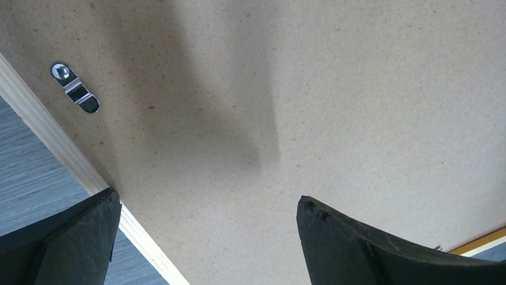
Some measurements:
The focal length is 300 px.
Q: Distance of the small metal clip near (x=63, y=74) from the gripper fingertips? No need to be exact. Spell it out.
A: eight centimetres
